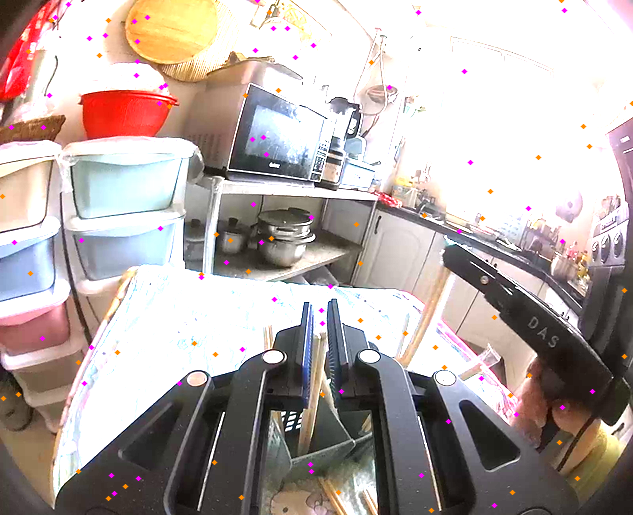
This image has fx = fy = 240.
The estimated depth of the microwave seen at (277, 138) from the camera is 69.9 cm.
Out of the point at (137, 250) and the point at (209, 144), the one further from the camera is the point at (209, 144).
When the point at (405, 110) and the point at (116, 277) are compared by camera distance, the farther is the point at (405, 110).
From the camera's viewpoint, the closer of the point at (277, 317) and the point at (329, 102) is the point at (277, 317).
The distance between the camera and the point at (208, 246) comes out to 62.0 cm.
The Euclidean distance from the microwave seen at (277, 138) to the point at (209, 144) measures 21.4 cm.
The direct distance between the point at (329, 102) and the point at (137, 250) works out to 98.3 cm.
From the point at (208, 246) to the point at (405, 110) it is 180.3 cm.
